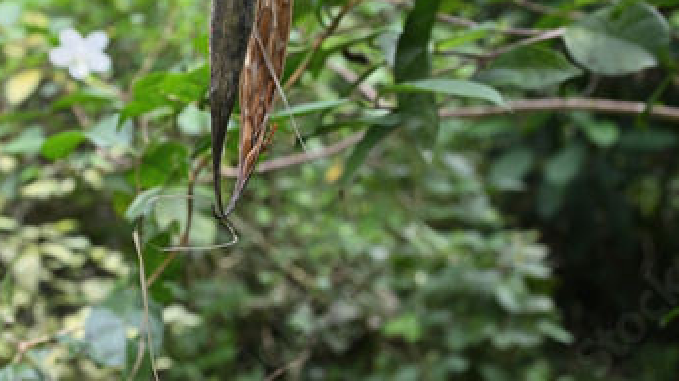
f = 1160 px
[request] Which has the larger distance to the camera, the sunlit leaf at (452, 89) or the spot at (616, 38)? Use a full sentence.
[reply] Measured from the camera, the farther of the sunlit leaf at (452, 89) and the spot at (616, 38) is the spot at (616, 38).
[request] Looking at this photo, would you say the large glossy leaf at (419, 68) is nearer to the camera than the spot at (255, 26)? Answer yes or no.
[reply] No
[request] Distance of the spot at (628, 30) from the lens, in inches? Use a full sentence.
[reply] The camera sees the spot at (628, 30) at a depth of 20.1 in.
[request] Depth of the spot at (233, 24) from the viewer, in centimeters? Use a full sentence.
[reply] The distance between the lens and the spot at (233, 24) is 30.4 cm.
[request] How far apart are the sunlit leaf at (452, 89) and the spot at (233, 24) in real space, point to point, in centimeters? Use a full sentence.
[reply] The segment joining the sunlit leaf at (452, 89) and the spot at (233, 24) has a length of 14.8 cm.
